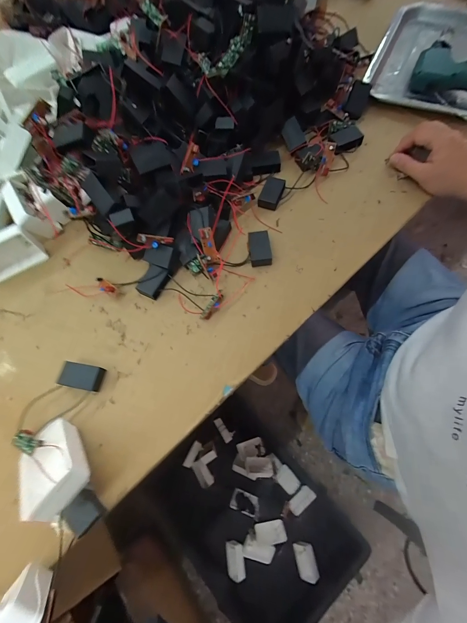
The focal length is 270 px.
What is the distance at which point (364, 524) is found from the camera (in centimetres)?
94.1

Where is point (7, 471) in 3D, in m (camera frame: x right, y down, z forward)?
(-0.260, 0.184, 0.317)

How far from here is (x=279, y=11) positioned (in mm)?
388

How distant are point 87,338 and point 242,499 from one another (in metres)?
0.844

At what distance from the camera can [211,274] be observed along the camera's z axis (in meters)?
0.364

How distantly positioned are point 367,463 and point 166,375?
33.8 centimetres

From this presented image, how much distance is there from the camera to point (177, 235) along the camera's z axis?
0.388 meters

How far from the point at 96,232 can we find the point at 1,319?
18.1 cm

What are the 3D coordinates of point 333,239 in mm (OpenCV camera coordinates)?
(142, -103, 392)

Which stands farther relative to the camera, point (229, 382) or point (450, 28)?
point (450, 28)

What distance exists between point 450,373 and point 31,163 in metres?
0.602

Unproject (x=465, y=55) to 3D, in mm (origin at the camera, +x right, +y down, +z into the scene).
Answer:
(441, -486, 522)

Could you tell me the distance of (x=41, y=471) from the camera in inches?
11.01

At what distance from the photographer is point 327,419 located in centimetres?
45.6

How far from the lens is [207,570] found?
2.804 feet

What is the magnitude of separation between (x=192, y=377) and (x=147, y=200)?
24.0 centimetres

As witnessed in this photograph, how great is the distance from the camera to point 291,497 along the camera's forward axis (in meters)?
0.920

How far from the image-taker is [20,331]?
380 millimetres

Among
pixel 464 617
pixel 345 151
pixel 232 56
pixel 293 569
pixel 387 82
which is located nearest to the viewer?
pixel 464 617

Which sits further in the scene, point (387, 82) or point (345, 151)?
point (387, 82)

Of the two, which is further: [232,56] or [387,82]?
[387,82]

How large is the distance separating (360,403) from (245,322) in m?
0.234

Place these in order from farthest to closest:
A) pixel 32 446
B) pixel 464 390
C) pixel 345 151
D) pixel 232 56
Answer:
pixel 345 151
pixel 232 56
pixel 32 446
pixel 464 390
